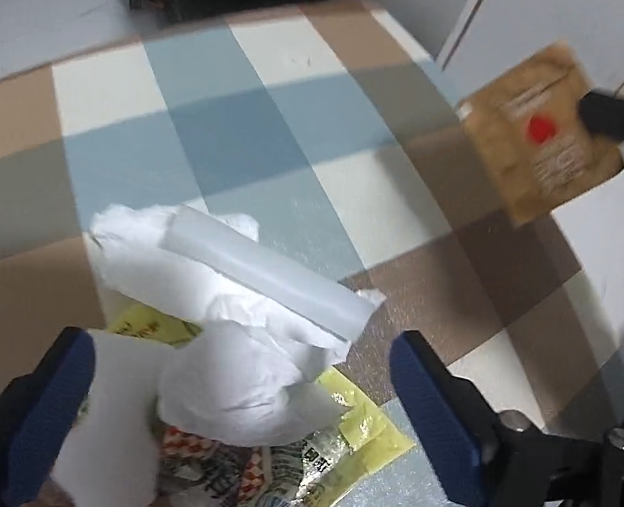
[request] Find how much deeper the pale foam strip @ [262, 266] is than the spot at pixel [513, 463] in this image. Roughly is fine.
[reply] Relative to the camera, the pale foam strip @ [262, 266] is deeper than the spot at pixel [513, 463] by 12 cm.
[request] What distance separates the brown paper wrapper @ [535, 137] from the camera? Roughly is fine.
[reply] Relative to the camera, the brown paper wrapper @ [535, 137] sits at a depth of 16 cm.
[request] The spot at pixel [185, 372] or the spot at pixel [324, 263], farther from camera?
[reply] For the spot at pixel [185, 372] versus the spot at pixel [324, 263], the deeper object is the spot at pixel [324, 263].
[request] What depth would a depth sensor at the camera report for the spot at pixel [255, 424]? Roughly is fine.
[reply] In this image, the depth of the spot at pixel [255, 424] is roughly 13 cm.
